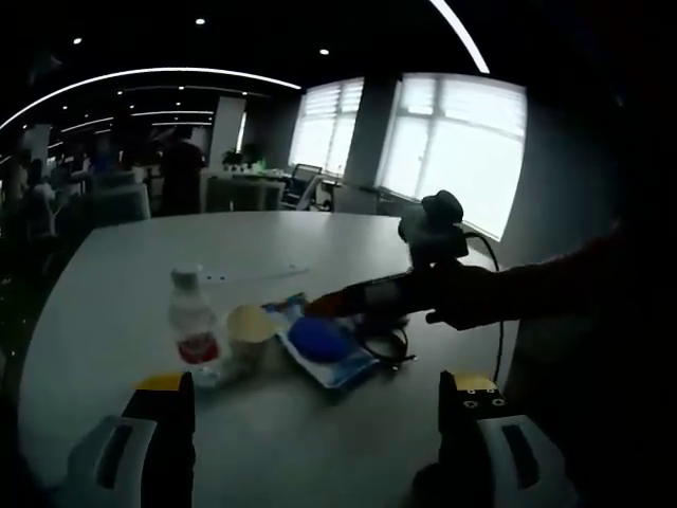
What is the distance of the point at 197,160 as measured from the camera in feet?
6.70

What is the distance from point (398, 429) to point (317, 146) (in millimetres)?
4518

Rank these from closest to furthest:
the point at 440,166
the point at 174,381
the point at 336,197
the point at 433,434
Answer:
the point at 174,381 < the point at 433,434 < the point at 336,197 < the point at 440,166

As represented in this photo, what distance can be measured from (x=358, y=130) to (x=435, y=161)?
1417 millimetres

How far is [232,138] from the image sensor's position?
4.30 m

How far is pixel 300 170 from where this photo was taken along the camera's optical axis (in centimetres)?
319.4

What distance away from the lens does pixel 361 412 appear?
281mm

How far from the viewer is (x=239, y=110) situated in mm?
4040

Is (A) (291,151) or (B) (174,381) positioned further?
(A) (291,151)

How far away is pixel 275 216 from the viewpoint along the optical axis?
1001mm

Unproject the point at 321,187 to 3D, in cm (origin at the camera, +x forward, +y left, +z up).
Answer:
(248.8, 8.0, 93.5)

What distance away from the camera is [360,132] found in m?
3.00

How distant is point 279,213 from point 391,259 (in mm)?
584

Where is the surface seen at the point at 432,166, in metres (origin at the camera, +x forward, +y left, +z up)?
(2.331, -1.275, 1.246)

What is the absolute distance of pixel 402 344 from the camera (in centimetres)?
41.5

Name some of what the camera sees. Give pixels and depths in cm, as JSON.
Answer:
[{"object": "cup", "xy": [250, 330], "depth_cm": 27.7}, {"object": "wipes pack", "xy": [323, 344], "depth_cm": 37.3}, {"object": "bottle", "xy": [193, 322], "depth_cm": 19.9}]

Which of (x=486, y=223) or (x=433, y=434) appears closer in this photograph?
(x=433, y=434)

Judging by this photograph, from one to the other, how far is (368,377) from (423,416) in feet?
0.39
